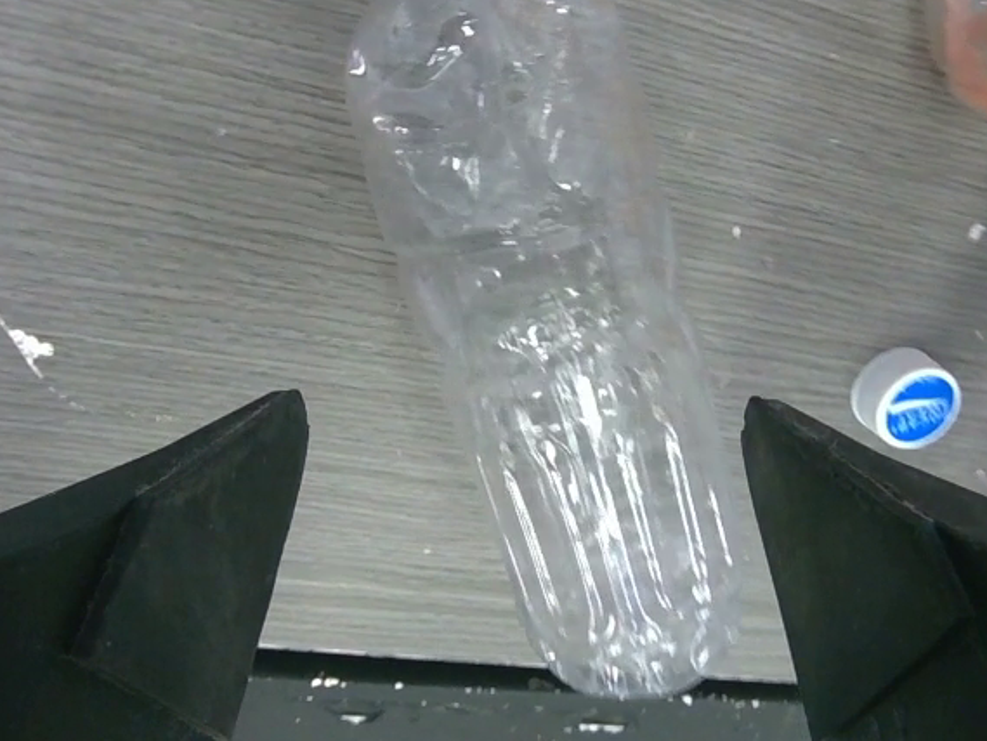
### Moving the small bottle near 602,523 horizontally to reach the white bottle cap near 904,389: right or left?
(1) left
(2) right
(2)

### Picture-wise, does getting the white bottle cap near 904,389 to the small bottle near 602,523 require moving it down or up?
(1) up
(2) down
(2)

